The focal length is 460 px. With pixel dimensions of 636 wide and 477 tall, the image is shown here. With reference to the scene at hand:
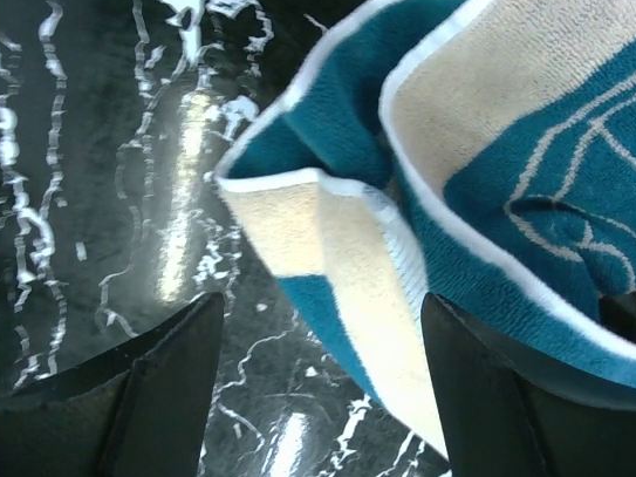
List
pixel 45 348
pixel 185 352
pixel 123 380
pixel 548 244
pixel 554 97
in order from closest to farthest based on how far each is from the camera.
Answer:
1. pixel 123 380
2. pixel 185 352
3. pixel 554 97
4. pixel 548 244
5. pixel 45 348

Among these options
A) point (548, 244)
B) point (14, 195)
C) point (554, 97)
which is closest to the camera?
point (554, 97)

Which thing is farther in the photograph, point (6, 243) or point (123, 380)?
point (6, 243)

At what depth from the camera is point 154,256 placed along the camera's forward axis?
0.246 metres

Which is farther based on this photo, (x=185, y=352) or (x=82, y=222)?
(x=82, y=222)

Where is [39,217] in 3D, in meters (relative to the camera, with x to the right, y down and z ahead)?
(-0.148, -0.011, 0.245)

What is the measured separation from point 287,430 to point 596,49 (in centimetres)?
24.8

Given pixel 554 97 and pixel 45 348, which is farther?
pixel 45 348

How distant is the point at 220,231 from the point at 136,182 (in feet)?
0.159

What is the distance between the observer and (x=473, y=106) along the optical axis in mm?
177

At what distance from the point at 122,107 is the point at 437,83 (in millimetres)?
147

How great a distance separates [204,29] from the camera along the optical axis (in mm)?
205

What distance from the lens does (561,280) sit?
199 mm

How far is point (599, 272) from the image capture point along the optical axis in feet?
0.679

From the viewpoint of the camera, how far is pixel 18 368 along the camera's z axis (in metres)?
0.281

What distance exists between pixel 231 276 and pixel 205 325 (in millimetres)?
122

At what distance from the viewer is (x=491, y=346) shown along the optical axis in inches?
3.75

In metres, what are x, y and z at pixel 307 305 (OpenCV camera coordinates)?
(-0.005, 0.034, 0.230)

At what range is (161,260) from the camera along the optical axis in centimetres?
24.6

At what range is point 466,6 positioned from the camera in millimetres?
154

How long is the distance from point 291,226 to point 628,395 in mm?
160

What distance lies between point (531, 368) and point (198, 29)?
19.3cm

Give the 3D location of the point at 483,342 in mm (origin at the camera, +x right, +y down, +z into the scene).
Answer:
(35, 22, 97)
